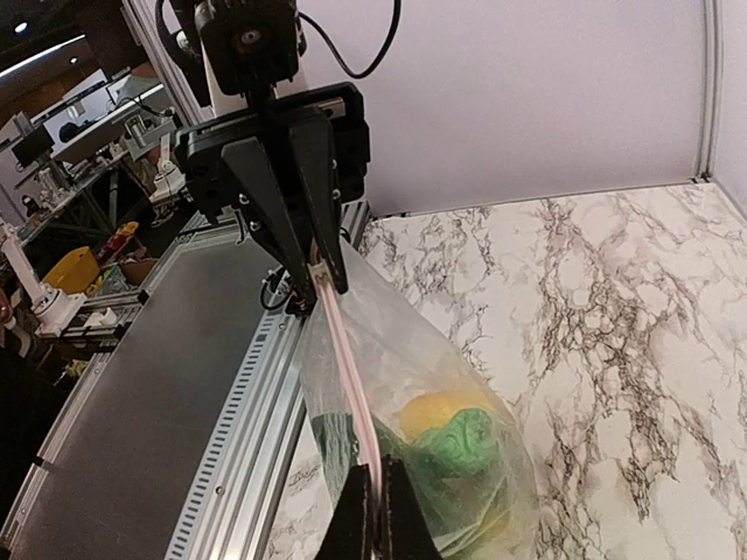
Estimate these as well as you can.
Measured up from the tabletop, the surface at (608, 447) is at 0.0 centimetres.
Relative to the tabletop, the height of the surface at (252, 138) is 36.1 centimetres.
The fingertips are 31.2 centimetres off the tabletop.
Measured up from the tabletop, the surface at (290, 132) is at 35.7 centimetres.
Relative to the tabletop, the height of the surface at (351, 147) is 32.6 centimetres.
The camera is 40.7 centimetres above the tabletop.
